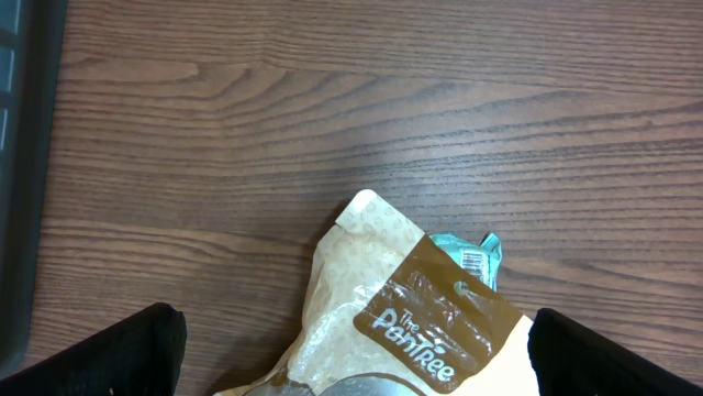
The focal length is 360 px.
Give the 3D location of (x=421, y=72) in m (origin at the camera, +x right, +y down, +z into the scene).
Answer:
(0.049, -0.091, 0.255)

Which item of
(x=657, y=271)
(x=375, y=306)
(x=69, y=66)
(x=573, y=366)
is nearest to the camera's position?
(x=573, y=366)

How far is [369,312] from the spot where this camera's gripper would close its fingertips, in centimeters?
9.5

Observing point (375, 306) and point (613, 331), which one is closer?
point (375, 306)

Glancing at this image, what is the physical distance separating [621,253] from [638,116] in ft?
0.32

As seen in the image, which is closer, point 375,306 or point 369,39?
point 375,306

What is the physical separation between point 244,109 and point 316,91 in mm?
54

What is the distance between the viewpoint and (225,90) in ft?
0.85

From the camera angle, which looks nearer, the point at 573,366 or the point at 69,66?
the point at 573,366

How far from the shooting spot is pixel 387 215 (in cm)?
20.2

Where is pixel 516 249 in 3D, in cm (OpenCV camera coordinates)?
(11.5, 3.5, 25.0)

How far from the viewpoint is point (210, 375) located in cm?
25.7

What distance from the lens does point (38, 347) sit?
0.861ft

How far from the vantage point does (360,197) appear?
0.675 ft

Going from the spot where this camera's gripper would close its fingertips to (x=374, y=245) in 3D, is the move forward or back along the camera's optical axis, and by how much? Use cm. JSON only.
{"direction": "forward", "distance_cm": 10.0}

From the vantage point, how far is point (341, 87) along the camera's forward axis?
0.844ft

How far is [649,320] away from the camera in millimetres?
245

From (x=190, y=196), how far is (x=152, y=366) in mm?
193

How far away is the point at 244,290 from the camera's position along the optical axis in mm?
257

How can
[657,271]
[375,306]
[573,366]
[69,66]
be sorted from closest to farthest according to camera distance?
[573,366] → [375,306] → [657,271] → [69,66]

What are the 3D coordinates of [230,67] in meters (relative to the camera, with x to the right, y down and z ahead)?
(-0.090, -0.096, 0.261)

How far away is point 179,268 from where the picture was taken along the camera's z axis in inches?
10.20

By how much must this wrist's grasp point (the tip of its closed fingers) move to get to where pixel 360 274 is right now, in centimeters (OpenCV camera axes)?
(0.5, 0.6, 9.4)

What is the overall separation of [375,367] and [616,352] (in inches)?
5.89

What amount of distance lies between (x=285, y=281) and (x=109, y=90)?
0.634ft

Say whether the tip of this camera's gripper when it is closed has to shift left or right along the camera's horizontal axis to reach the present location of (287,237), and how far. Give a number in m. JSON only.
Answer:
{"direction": "left", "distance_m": 0.046}
